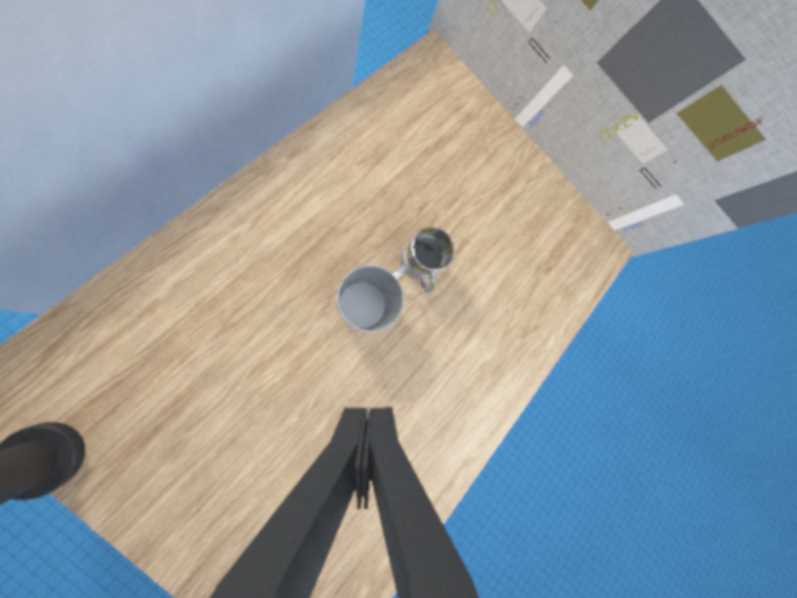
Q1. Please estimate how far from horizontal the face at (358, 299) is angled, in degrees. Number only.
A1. 0

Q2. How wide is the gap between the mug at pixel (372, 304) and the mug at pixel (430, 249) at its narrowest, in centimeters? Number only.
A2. 1

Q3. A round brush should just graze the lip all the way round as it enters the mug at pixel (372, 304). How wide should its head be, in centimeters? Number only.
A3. 10

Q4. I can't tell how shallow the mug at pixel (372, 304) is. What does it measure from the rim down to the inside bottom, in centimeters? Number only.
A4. 9

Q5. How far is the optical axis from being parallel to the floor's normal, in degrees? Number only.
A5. 17

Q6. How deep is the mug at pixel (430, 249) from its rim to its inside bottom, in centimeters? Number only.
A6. 7

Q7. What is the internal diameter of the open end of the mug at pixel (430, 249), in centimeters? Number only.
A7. 7

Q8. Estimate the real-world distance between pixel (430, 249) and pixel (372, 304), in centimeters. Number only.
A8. 15

